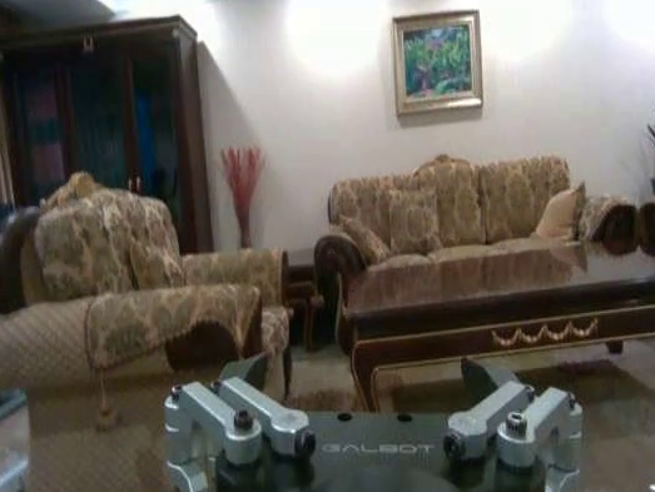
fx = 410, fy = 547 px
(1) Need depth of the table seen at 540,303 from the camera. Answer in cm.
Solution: 166
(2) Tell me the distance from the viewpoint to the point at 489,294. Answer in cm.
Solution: 168
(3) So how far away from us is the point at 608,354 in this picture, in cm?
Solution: 232
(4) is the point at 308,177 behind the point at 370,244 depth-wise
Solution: yes
